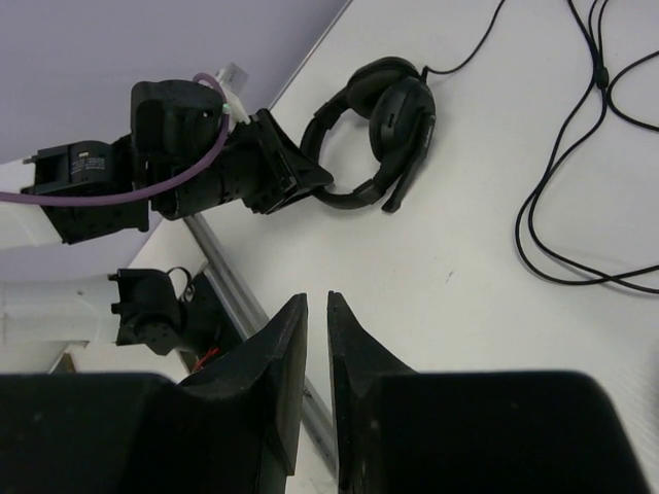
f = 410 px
Input: Compared with the spot at pixel (571, 342), is the spot at pixel (142, 31) farther from the camera? Answer yes or no.
Output: Yes
Input: Compared with the spot at pixel (420, 144), is the spot at pixel (150, 265) farther from the camera? Answer yes or no.
Output: Yes
Input: Compared with the spot at pixel (323, 207), is the spot at pixel (303, 32) farther from the camera? Answer yes or no.
Output: Yes
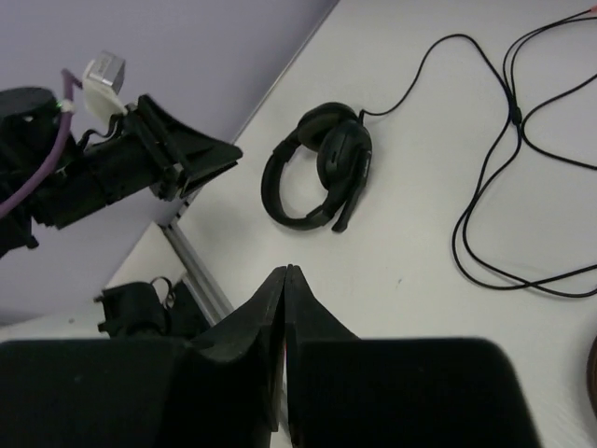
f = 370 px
Input: Compared with the spot at pixel (409, 38), is the spot at pixel (341, 30) farther from the camera? Answer yes or no.
Output: Yes
